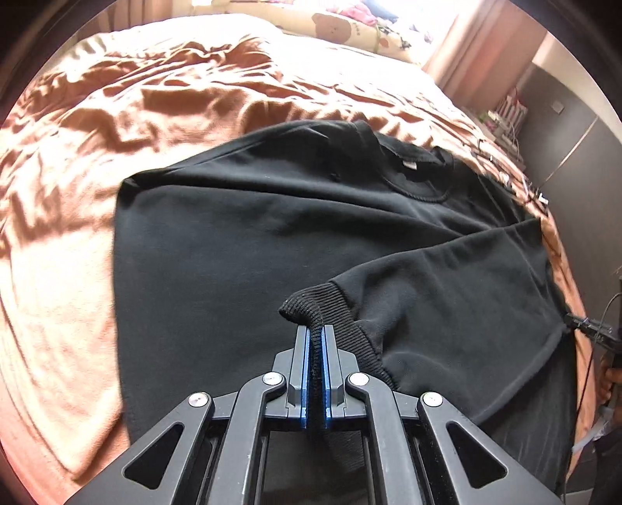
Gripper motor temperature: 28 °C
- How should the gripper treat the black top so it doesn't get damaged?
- Hold the fabric gently but firmly and move it slowly, so it doesn't stretch or snag.
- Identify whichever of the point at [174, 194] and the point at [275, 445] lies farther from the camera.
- the point at [174, 194]
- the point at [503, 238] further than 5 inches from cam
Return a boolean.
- true
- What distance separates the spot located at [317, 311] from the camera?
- around 5.2 inches
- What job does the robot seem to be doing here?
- It seems to be folding a black long-sleeved top laid out on a bed.
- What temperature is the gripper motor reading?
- The gripper motor is reading 28 °C.
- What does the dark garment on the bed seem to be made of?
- It seems to be made of a soft knit fabric, like sweatshirt material.
